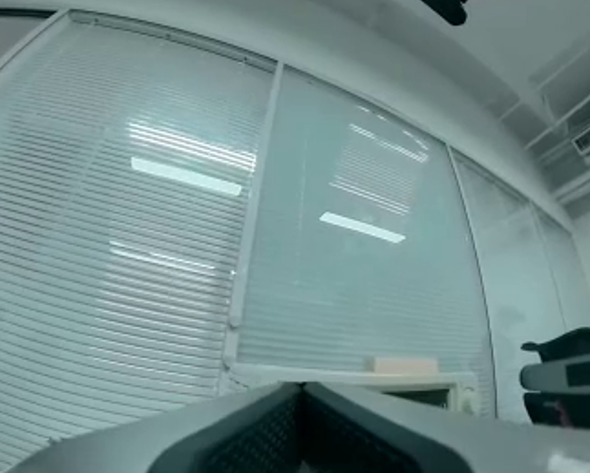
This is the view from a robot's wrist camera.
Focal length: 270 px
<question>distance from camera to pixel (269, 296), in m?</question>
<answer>Approximately 0.71 metres.</answer>
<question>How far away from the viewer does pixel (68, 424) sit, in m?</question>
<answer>It's roughly 0.41 metres from the lens.</answer>
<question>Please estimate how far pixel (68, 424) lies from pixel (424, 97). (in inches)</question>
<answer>It comes to 90 inches.</answer>
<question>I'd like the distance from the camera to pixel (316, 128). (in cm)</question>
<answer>About 107 centimetres from the camera.</answer>
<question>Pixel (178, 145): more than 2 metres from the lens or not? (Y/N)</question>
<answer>N</answer>
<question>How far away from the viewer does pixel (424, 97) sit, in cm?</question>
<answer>Approximately 167 centimetres.</answer>
